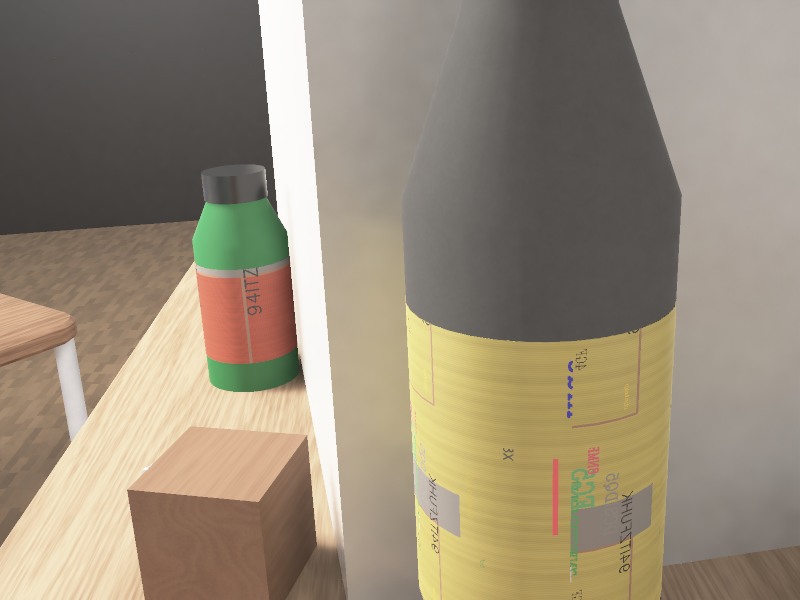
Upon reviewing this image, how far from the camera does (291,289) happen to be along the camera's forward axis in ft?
1.48

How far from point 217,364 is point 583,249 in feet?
0.99

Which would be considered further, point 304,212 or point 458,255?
point 304,212

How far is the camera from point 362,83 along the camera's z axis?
0.23m

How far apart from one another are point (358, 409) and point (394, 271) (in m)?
0.04

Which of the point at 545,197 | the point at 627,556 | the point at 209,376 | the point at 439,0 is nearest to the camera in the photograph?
the point at 545,197

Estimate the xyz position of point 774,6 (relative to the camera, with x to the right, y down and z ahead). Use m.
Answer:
(0.101, -0.079, 0.246)

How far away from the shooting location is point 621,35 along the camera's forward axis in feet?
0.59

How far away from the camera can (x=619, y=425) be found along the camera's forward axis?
7.38 inches

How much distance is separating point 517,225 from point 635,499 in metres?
0.07

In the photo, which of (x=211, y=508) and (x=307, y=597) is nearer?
(x=211, y=508)

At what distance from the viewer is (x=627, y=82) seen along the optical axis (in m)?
0.18

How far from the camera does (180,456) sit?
294mm

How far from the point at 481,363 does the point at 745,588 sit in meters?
0.16

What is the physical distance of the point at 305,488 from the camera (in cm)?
30.5

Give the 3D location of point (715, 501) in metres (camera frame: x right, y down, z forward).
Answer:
(0.101, 0.065, 0.293)

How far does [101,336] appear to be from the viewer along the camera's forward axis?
2.54 m
